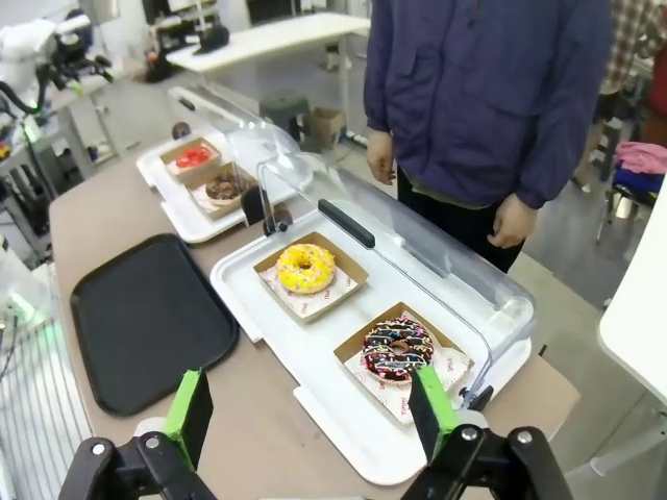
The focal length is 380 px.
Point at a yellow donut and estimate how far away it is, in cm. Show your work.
Location: (306, 266)
Edges: (277, 269), (335, 269)
Size in pixels = 335 − 277 = 58 px
True size ≈ 8.8 cm
Distance = focal length × true size ÷ size in pixels = 380 × 8.8 ÷ 58 = 57.7 cm
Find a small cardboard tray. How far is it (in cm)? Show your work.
Location: (306, 307)
Edges: (277, 299), (341, 251)
Size in pixels = √((341 − 277)² + (299 − 251)²) = 80 px
True size ≈ 12.8 cm
Distance = focal length × true size ÷ size in pixels = 380 × 12.8 ÷ 80 = 60.8 cm
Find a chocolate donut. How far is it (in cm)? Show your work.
Location: (397, 346)
Edges: (371, 370), (422, 328)
Size in pixels = √((422 − 371)² + (370 − 328)²) = 66 px
True size ≈ 8.8 cm
Distance = focal length × true size ÷ size in pixels = 380 × 8.8 ÷ 66 = 50.7 cm
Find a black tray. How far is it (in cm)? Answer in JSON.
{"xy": [151, 320], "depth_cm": 58.2}
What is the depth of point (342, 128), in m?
2.349
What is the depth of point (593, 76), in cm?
36.9
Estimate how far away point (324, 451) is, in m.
0.432
